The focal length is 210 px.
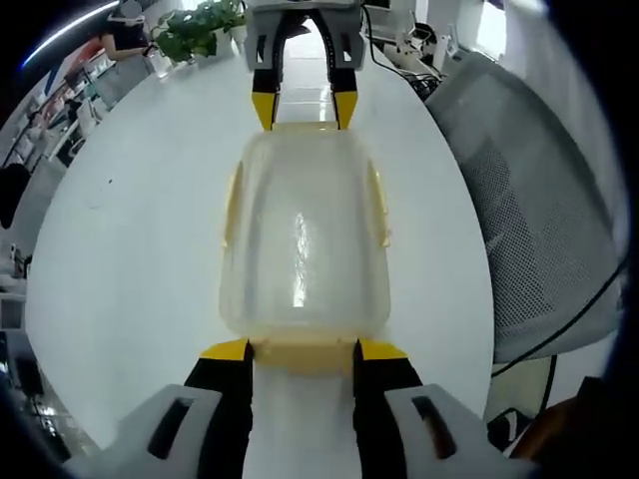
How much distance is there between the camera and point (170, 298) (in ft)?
0.586

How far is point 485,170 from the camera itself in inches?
8.63

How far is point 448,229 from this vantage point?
19.0 cm

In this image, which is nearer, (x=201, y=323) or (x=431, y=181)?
(x=201, y=323)

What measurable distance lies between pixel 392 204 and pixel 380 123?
14.1cm

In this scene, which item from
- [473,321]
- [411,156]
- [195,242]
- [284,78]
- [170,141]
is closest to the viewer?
[473,321]

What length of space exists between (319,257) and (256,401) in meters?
0.141

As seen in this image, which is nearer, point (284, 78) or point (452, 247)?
point (452, 247)

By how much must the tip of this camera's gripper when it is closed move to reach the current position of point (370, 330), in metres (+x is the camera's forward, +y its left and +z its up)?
(0.031, -0.048, -0.021)

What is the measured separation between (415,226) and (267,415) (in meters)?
0.227

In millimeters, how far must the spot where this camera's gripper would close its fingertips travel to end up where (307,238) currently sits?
77

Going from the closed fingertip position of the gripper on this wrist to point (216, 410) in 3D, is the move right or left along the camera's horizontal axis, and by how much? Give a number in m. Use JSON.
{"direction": "left", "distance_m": 0.029}

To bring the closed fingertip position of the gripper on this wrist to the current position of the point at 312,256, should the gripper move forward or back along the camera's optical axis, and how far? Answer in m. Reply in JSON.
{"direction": "forward", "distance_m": 0.049}

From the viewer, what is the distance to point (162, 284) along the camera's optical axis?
185mm

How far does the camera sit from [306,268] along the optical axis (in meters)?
0.169

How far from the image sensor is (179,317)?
0.560 feet

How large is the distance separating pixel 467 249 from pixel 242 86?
0.485m

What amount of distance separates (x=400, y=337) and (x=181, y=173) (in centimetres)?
32.9

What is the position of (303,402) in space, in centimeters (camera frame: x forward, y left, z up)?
(13.9, 1.0, -13.4)

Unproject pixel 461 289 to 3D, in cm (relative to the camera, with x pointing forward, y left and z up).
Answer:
(16.5, -14.3, -4.7)

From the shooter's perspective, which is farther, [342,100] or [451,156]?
[451,156]

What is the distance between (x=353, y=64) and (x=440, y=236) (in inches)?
7.16

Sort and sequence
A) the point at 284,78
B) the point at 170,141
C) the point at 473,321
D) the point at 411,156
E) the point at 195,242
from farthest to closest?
1. the point at 284,78
2. the point at 170,141
3. the point at 411,156
4. the point at 195,242
5. the point at 473,321

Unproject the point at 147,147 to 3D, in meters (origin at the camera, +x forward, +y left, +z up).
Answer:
(0.295, 0.338, 0.191)

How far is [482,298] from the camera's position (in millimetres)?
159

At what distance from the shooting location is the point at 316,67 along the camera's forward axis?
0.357 metres

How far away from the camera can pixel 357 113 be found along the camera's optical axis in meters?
0.267
